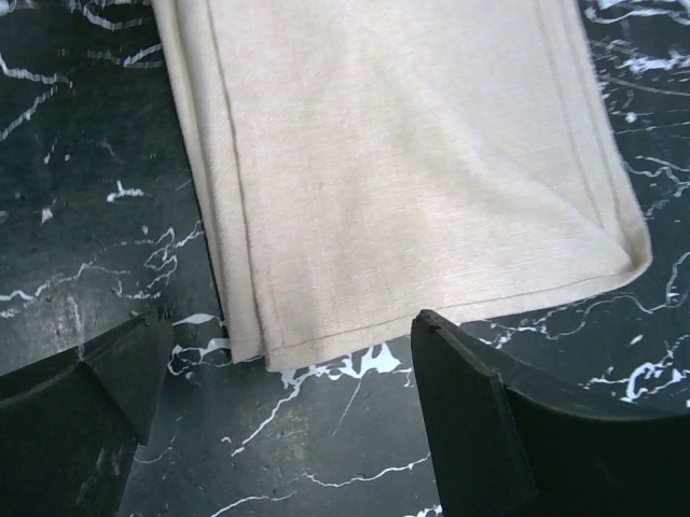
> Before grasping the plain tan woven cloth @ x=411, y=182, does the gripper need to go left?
no
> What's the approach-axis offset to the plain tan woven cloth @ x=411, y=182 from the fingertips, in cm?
11 cm
